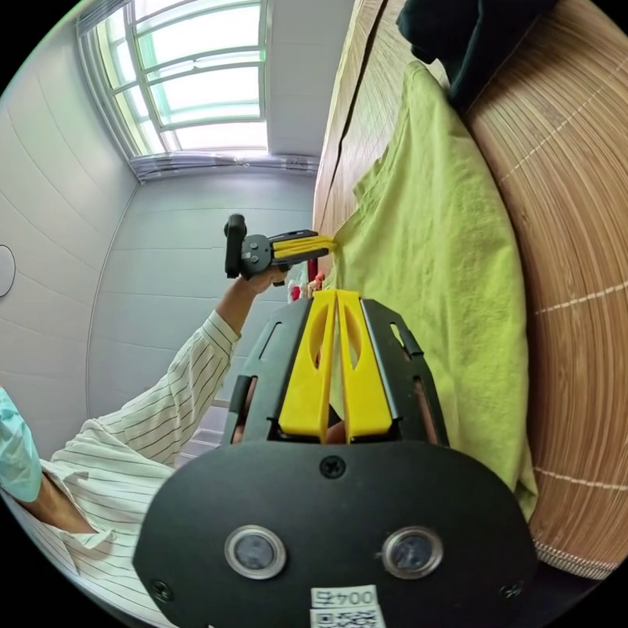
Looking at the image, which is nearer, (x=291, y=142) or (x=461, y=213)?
(x=461, y=213)

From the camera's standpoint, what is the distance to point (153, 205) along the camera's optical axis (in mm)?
1910

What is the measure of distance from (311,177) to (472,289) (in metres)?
2.561

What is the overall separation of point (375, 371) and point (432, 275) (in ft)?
0.350

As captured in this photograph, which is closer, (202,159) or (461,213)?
(461,213)

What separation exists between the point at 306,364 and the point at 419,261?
0.136 metres

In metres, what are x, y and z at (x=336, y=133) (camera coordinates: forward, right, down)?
(0.649, 0.066, -0.677)

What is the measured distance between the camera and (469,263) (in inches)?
3.09

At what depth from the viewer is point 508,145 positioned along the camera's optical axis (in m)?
0.057

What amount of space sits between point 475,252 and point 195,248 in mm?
2295

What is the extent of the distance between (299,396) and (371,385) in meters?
0.025

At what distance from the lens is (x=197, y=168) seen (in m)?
1.925

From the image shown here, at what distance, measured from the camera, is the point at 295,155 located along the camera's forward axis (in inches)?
77.33

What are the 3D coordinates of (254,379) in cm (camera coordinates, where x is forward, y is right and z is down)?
(7.7, -2.2, 2.4)

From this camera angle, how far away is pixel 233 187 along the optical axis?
2042 millimetres

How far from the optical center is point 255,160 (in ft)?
6.369

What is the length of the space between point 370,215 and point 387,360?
0.257 m

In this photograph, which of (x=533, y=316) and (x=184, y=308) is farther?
(x=184, y=308)

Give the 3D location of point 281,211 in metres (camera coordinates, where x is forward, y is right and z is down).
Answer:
(2.074, -0.354, -1.035)

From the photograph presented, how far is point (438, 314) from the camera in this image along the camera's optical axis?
0.134 m

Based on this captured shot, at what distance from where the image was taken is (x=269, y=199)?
2075mm
